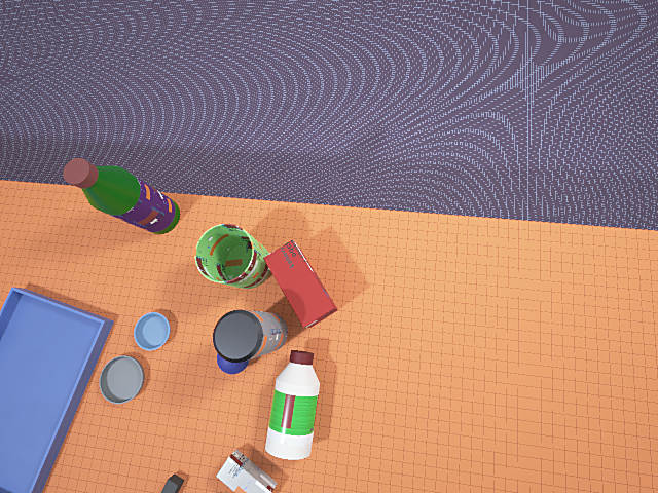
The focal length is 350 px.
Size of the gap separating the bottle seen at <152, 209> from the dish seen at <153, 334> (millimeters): 116
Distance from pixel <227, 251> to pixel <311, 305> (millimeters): 163
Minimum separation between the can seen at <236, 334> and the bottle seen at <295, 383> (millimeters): 16
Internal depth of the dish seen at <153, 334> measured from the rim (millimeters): 10
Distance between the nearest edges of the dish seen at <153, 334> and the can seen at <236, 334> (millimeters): 112
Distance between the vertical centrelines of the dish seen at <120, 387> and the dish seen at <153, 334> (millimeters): 75
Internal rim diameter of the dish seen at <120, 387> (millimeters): 59
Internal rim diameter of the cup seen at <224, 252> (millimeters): 69
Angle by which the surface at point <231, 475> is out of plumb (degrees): 90
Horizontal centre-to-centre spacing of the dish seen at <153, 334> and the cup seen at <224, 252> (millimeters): 160
